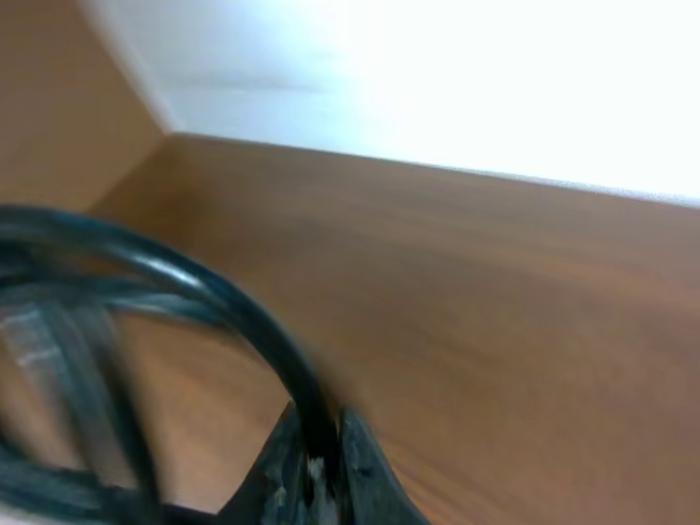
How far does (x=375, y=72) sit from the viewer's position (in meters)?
0.629

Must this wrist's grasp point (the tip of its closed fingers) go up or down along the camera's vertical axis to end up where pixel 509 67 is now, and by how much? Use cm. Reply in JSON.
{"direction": "up", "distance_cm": 24.8}

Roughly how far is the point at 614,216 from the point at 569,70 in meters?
0.171

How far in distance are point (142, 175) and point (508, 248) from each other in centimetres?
75.3

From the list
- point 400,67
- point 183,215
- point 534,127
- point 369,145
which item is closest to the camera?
point 534,127

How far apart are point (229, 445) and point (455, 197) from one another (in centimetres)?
41.5

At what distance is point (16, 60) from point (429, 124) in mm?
723

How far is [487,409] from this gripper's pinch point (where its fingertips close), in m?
0.379

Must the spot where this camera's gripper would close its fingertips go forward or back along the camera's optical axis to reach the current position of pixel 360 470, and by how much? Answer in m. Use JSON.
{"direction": "back", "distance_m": 0.028}

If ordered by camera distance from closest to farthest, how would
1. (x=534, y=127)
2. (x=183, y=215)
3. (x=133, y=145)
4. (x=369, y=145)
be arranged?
(x=534, y=127) < (x=369, y=145) < (x=183, y=215) < (x=133, y=145)

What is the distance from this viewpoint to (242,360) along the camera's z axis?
555mm

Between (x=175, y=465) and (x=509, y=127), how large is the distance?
1.770 ft

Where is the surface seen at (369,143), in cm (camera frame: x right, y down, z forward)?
(3.0, -18.5, 73.7)

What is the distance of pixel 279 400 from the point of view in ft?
1.661

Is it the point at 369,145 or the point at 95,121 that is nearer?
the point at 369,145

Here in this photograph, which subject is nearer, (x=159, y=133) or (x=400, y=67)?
(x=400, y=67)

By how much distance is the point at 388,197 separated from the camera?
2.233 ft

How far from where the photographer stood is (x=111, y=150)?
958 millimetres

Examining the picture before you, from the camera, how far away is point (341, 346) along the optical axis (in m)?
0.531

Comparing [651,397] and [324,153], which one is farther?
[324,153]

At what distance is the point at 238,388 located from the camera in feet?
1.742

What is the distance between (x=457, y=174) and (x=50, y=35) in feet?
2.509

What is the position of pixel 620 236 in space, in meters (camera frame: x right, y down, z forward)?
(0.293, -0.028, 0.523)

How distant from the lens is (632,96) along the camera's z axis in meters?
0.477

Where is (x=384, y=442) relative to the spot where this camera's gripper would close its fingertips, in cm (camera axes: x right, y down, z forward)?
(3.6, 13.3, 34.8)

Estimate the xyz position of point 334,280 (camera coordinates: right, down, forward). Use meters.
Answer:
(-0.020, 0.023, 0.603)

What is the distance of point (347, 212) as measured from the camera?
2.252 ft
